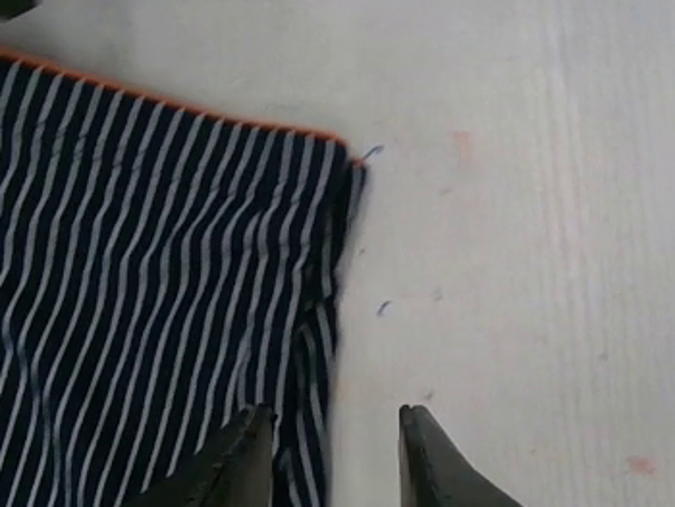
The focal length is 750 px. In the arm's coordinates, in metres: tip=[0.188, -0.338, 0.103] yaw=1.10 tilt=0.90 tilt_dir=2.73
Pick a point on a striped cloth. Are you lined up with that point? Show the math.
Striped cloth: at (89, 265)
Where the gripper would land if lowered vertically: (369, 383)
Error right in the picture ≈ -0.090 m
Error up in the picture ≈ 0.037 m
Picture right, in the arm's axes = (cos(yaw), sin(yaw)) = (cos(1.10), sin(1.10)) = (0.454, 0.891)
Picture up, in the arm's axes = (-sin(yaw), cos(yaw)) = (-0.891, 0.454)
Move = error right × picture right + error up × picture up = -0.090 × (0.454, 0.891) + 0.037 × (-0.891, 0.454) = (-0.074, -0.063) m
Goal = tip + move = (0.188, -0.338) + (-0.074, -0.063) = (0.114, -0.401) m
Distance to move = √((-0.074)² + (-0.063)²) = 0.097 m
Lined up (within 0.02 m)? 0.097 ≥ 0.02, so no
